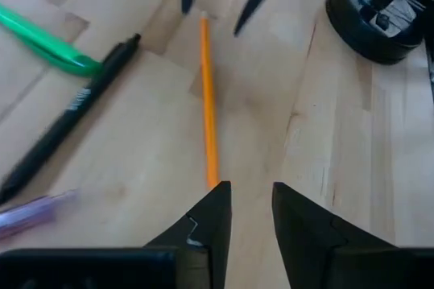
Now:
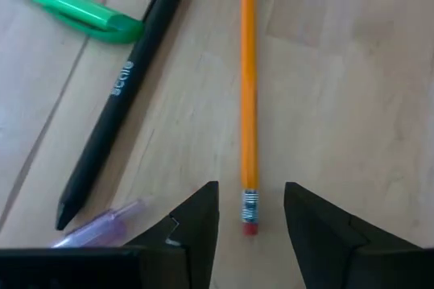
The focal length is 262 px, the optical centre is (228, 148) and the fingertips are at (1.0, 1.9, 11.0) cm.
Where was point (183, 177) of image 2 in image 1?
[113, 179]
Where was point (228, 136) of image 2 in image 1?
[155, 155]
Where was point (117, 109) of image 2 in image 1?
[70, 119]
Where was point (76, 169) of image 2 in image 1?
[27, 156]
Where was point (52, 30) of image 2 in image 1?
[16, 52]
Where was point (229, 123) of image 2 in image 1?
[156, 146]
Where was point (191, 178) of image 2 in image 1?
[119, 180]
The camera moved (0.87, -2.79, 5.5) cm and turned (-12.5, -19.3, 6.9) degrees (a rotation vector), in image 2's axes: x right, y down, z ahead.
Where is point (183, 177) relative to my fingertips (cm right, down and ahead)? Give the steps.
Match in image 1: (113, 179)
Lens distortion: small
With the camera's turn undone = (113, 179) rotated by (12.5, 19.3, -6.9) degrees = (209, 128)
Disparity in y = 128 − 177 = -49 px
Pixels from centre = 128 − 148 = -20 px
Depth = (focal length × move down − pixels from centre × move ahead) / disparity = (262 × (-2.79) − (-20) × 5.5) / (-49) = (-730.98 − (-110)) / (-49) = -620.98 / (-49) = 12.7 cm
Right of the camera = (x − centre x) × depth / focal length = (183 − 228) × 12.7 / 262 = -2.2 cm
Down from the camera = (y − centre y) × depth / focal length = (177 − 148) × 12.7 / 262 = 1.4 cm
From the fingertips = (right, down, depth) − fingertips = (-2.2, 1.4, 12.7) − (1.0, 1.9, 11.0) = (-3.2, -0.5, 1.7) cm
Between the fingers? no
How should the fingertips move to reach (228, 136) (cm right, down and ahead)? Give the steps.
Match in image 1: (155, 155)
Lens distortion: small
With the camera's turn undone = (155, 155) rotated by (12.5, 19.3, -6.9) degrees = (243, 101)
Disparity in y = 101 − 136 = -35 px
Pixels from centre = 101 − 148 = -47 px
Depth = (focal length × move down − pixels from centre × move ahead) / disparity = (262 × (-2.79) − (-47) × 5.5) / (-35) = (-730.98 − (-258.5)) / (-35) = -472.48 / (-35) = 13.5 cm
Right of the camera = (x − centre x) × depth / focal length = (228 − 228) × 13.5 / 262 = 0.0 cm
Down from the camera = (y − centre y) × depth / focal length = (136 − 148) × 13.5 / 262 = -0.6 cm
From the fingertips = (right, down, depth) − fingertips = (0.0, -0.6, 13.5) − (1.0, 1.9, 11.0) = (-1.0, -2.5, 2.5) cm
Between the fingers? no
